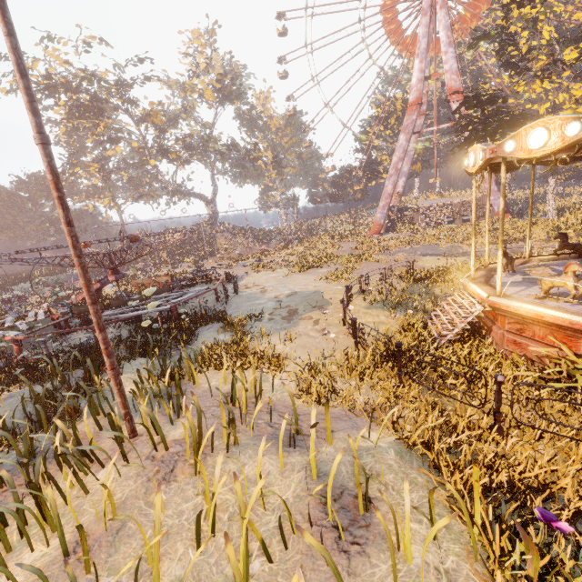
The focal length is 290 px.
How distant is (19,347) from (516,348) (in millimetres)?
17337

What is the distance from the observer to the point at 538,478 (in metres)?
4.28

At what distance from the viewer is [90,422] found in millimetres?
7168

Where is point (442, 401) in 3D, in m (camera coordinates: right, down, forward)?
(3.37, 2.46, 6.47)

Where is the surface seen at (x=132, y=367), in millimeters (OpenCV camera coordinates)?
(-5274, 2554, 9672)

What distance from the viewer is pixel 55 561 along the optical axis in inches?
135

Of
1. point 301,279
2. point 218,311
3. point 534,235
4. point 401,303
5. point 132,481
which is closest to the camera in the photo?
point 132,481

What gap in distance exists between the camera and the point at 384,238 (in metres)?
33.3

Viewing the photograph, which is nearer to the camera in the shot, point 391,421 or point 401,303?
point 391,421

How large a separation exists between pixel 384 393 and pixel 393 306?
588cm

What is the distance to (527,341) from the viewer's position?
7062 millimetres

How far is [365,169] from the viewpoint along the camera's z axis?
5222cm

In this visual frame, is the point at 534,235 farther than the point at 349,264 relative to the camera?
Yes

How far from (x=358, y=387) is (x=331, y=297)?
6.79 m

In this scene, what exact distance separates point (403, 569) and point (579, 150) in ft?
37.6

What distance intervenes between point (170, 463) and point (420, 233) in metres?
37.5

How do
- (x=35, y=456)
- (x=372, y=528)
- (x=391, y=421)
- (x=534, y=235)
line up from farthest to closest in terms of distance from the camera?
(x=534, y=235) → (x=35, y=456) → (x=391, y=421) → (x=372, y=528)

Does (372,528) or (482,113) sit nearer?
(372,528)

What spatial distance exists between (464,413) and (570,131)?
5.59m

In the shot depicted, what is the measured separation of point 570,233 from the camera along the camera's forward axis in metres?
22.8

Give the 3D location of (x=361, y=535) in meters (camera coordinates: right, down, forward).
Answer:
(0.82, 2.83, 3.37)

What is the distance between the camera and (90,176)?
189ft

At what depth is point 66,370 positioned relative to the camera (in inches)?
426
